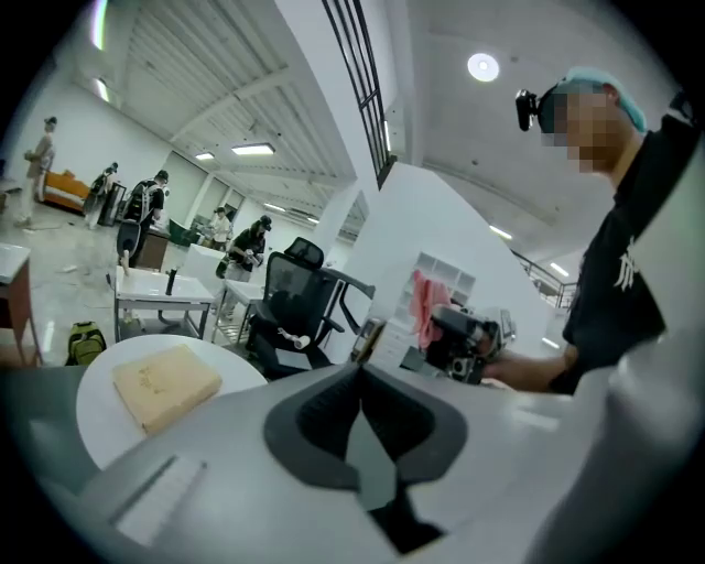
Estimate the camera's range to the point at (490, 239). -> ~242.3 centimetres
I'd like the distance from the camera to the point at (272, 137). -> ~202.9 centimetres
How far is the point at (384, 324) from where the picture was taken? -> ~230.4 centimetres
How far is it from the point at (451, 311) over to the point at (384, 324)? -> ~217.9 centimetres
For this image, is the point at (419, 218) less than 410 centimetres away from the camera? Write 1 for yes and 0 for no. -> 1
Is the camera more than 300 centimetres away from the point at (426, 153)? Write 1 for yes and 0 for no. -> 1
